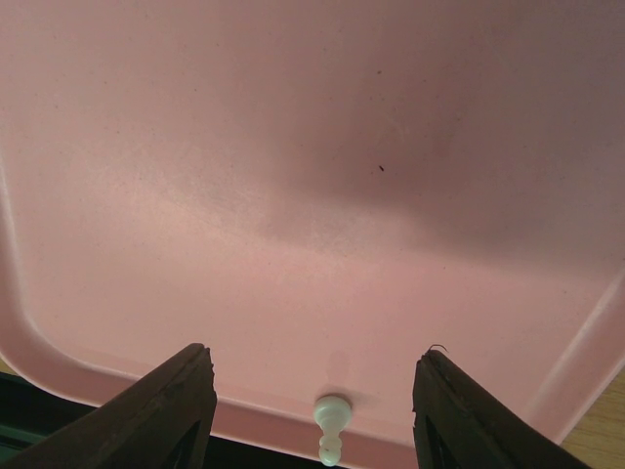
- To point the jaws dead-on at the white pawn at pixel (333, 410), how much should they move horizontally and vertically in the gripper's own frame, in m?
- right by 0.007m, then down by 0.059m
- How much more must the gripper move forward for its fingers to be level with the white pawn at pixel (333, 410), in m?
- 0.037m
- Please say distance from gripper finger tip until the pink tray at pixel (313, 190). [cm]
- 5.2cm
